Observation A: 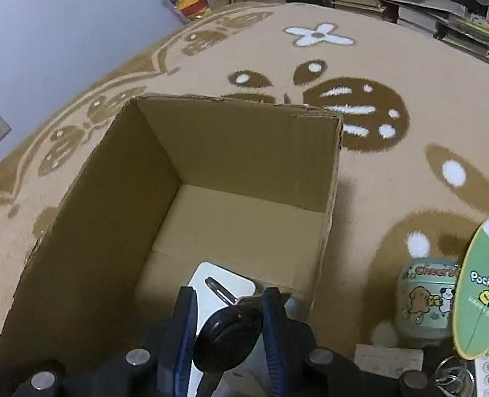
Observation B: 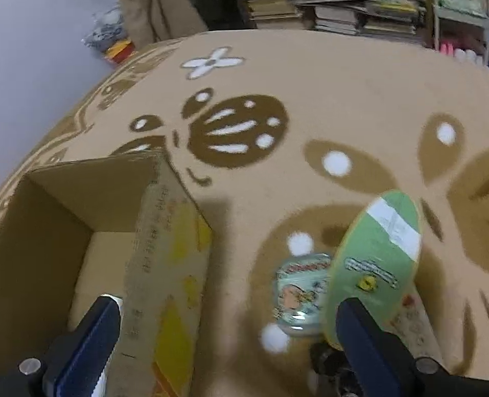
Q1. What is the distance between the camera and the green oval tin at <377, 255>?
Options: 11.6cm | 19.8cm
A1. 19.8cm

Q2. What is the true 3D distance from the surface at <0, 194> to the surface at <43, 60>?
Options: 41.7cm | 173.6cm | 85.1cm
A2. 85.1cm

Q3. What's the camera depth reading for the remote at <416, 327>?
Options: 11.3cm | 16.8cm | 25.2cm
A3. 16.8cm

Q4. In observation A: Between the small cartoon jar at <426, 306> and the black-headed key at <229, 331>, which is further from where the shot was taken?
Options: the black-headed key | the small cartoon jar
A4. the small cartoon jar

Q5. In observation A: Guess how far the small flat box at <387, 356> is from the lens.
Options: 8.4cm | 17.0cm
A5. 17.0cm

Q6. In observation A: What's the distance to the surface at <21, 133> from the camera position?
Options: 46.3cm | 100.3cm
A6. 100.3cm

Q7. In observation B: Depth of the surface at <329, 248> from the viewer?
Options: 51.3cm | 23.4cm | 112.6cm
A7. 23.4cm

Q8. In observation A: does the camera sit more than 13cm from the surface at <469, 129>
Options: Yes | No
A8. Yes

